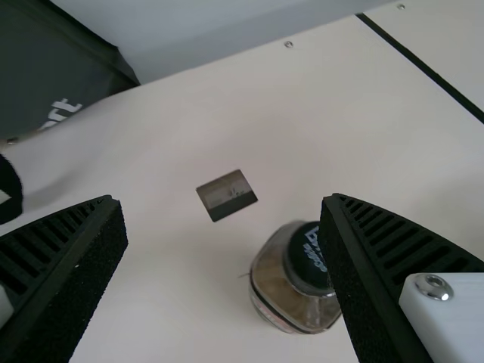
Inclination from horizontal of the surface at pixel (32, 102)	68°
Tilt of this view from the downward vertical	28°
